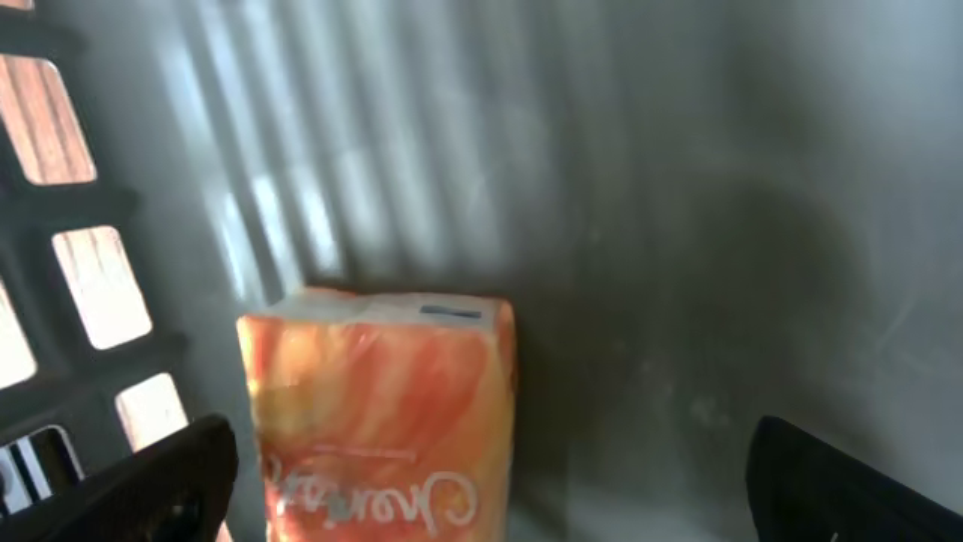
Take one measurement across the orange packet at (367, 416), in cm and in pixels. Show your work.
Physical size: about 4.8 cm
Edges: (253, 416), (513, 416)
Size in the image = 513 - 253 = 260 px
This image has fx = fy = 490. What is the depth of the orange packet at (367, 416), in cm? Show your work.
Distance from the camera = focal length * physical size / size in the image = 490 * 4.8 / 260 = 9.0 cm
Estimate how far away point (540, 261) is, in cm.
10.4
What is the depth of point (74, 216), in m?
0.101
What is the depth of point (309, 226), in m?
0.114
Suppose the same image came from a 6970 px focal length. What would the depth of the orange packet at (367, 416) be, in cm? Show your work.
Distance from the camera = focal length * physical size / size in the image = 6970 * 4.8 / 260 = 128.7 cm
